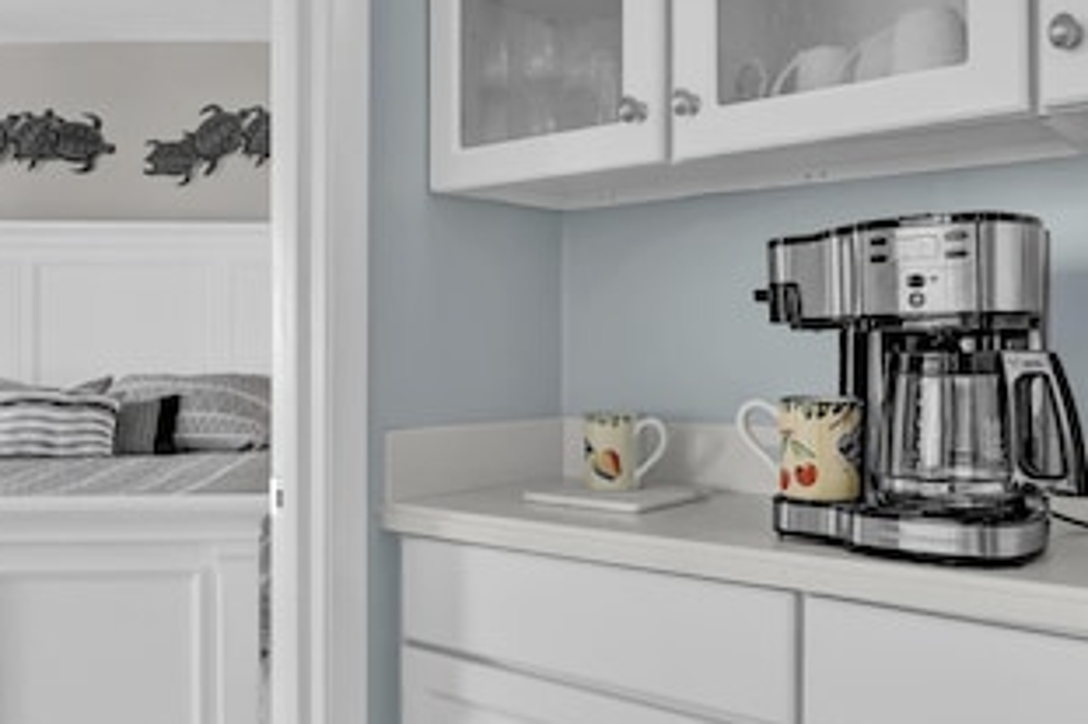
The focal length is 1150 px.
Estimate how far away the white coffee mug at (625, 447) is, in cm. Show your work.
Edge pixels: (582, 451), (667, 451)
True span ≈ 12.6 cm
Span in pixels = 667 - 582 = 85 px
Distance = focal length * true span / span in pixels = 1150 * 12.6 / 85 = 170.5 cm
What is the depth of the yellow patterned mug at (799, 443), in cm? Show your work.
Edge pixels: (735, 429), (862, 429)
True span ≈ 15.1 cm
Span in pixels = 862 - 735 = 127 px
Distance = focal length * true span / span in pixels = 1150 * 15.1 / 127 = 136.7 cm
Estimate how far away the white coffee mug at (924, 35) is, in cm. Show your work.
Edge pixels: (891, 39), (966, 39)
True span ≈ 8.4 cm
Span in pixels = 966 - 891 = 75 px
Distance = focal length * true span / span in pixels = 1150 * 8.4 / 75 = 128.8 cm
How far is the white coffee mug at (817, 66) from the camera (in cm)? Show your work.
Edge pixels: (775, 75), (855, 60)
True span ≈ 9.9 cm
Span in pixels = sqrt((855 - 775)^2 + (75 - 60)^2) = 81 px
Distance = focal length * true span / span in pixels = 1150 * 9.9 / 81 = 140.6 cm
